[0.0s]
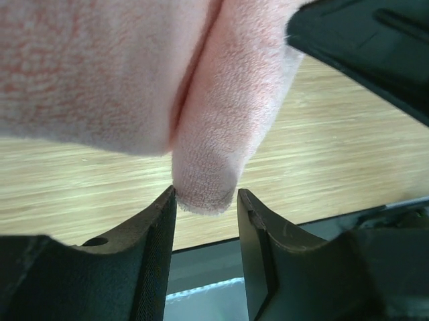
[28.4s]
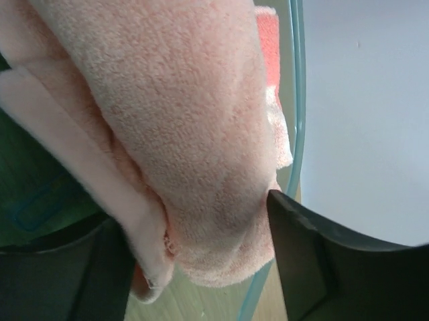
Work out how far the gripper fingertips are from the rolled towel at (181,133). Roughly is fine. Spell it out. Six centimetres
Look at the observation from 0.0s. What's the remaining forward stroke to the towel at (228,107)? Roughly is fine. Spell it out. Two centimetres
